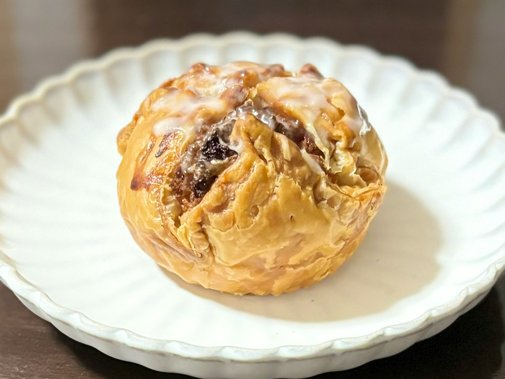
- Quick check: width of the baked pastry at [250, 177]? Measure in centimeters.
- 8.2 cm
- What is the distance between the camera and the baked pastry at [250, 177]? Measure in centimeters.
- 26.5 cm
